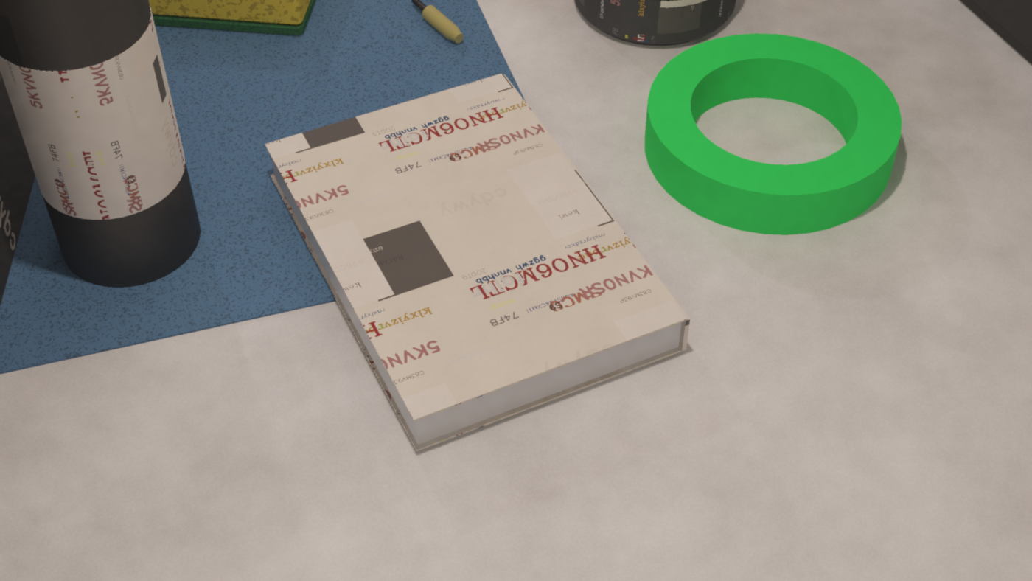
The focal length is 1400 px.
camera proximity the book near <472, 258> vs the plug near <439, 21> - the book
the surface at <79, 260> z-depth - 59.0 cm
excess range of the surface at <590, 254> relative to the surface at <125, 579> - 8.2 cm
